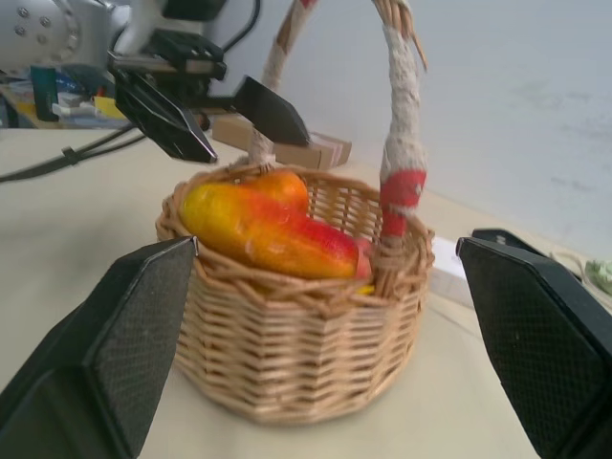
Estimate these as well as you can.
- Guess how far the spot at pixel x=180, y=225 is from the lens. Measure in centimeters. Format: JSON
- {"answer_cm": 22.1}
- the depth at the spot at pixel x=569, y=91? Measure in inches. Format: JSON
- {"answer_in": 24.2}
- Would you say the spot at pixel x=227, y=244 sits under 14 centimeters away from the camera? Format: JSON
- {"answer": false}
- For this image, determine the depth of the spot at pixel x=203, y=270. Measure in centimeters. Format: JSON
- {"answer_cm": 20.3}
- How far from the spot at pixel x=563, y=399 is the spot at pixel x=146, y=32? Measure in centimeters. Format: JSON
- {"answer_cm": 26.9}
